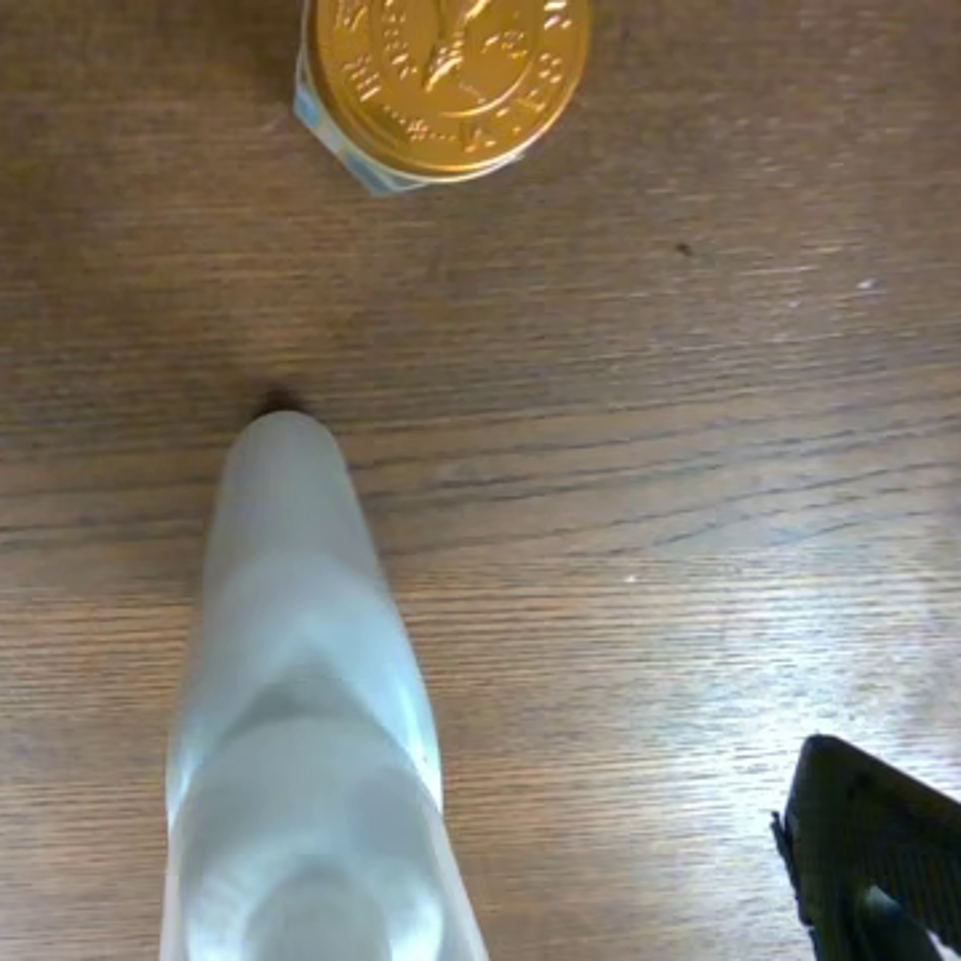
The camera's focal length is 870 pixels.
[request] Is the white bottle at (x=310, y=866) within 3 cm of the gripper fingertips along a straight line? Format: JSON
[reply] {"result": true}
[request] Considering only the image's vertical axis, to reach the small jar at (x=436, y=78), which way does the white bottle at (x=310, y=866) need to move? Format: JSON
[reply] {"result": "up"}
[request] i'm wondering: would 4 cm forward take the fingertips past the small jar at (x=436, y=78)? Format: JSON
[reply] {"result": false}
